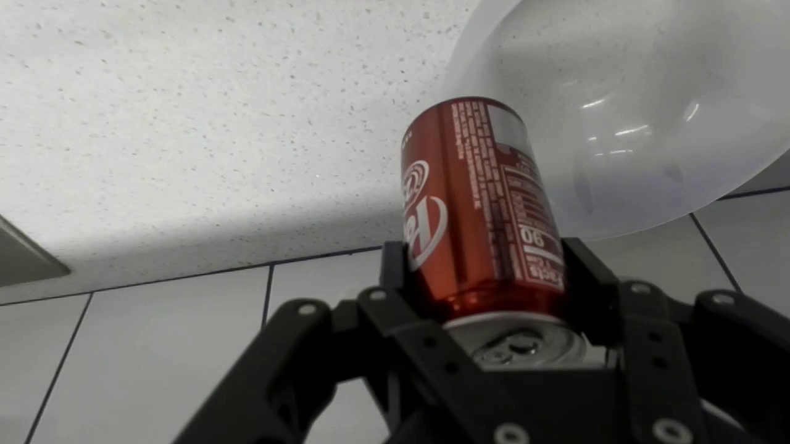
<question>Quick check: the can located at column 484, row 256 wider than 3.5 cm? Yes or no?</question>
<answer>yes</answer>
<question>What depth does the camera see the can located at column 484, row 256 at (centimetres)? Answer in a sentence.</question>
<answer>The distance between the camera and the can located at column 484, row 256 comes out to 13.5 cm.</answer>
